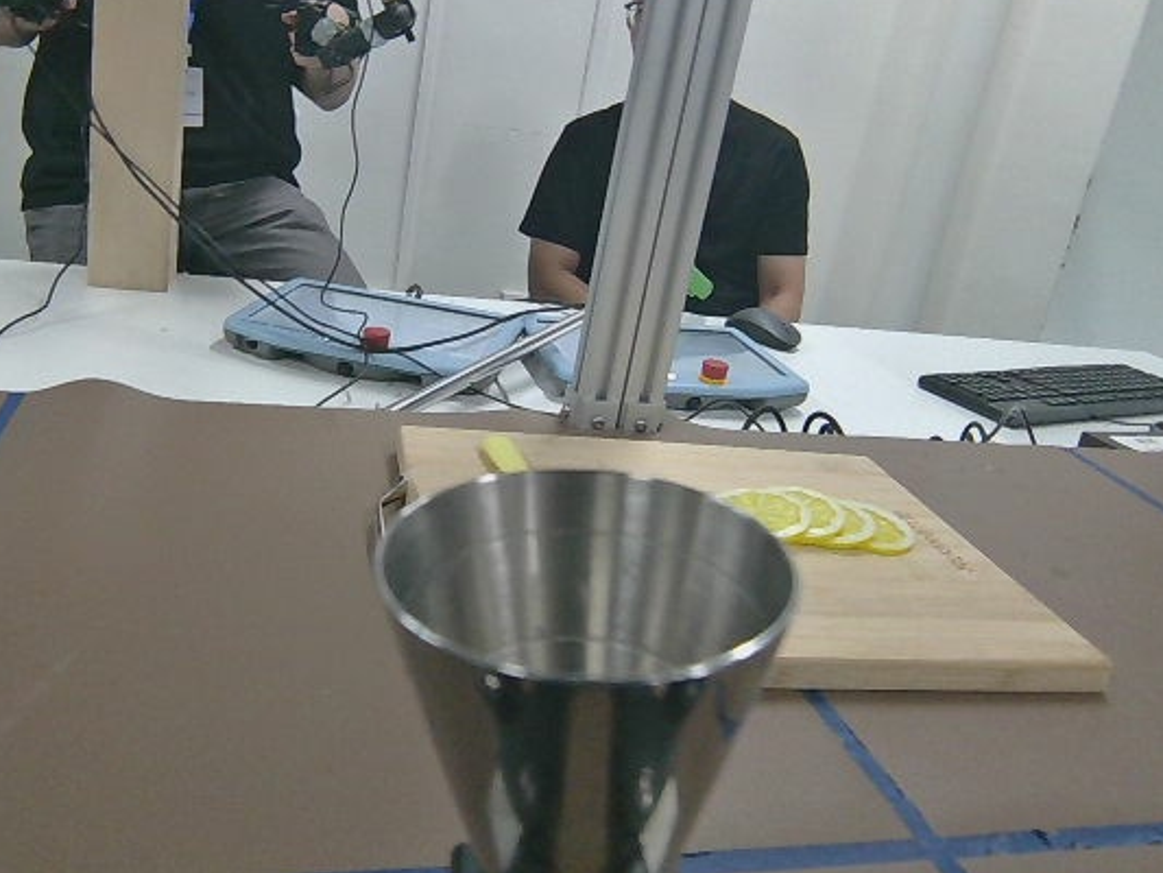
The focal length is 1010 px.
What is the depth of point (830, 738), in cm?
43.0
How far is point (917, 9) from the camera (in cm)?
261.3
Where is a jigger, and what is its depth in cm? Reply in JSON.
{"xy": [592, 616], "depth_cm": 14.1}
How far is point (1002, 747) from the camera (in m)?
0.44
